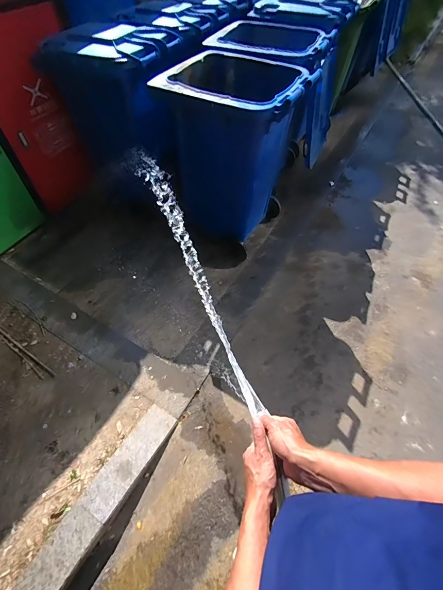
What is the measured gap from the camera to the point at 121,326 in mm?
1727

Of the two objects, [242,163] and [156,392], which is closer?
[156,392]

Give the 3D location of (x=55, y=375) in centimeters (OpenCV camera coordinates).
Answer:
(-86.9, 41.9, 156.4)

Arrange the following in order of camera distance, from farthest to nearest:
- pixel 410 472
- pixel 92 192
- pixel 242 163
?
pixel 92 192, pixel 242 163, pixel 410 472

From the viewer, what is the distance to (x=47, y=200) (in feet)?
6.836

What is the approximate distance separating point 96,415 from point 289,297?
1.226 m

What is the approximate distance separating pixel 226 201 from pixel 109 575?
1.908 metres

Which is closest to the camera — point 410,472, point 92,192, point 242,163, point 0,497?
point 410,472

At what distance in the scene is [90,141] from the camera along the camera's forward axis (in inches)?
77.90

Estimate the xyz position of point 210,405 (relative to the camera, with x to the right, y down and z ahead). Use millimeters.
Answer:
(-53, 555, 1496)

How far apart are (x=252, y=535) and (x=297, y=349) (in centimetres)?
131.9

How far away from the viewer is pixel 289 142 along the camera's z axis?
8.114 feet

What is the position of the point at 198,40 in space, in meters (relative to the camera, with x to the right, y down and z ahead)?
(-0.134, -1.453, 1.706)

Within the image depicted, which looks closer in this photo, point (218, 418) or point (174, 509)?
point (174, 509)

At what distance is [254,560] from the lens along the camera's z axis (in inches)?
15.24

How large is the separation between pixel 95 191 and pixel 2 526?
1.955 meters

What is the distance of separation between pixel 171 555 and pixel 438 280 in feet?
6.887

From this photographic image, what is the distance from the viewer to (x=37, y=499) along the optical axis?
4.017 feet

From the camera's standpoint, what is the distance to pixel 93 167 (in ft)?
7.124

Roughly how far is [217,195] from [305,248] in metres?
0.782

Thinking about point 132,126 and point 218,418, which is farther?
point 132,126

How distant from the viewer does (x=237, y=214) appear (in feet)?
6.588

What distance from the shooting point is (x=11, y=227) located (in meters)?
1.971
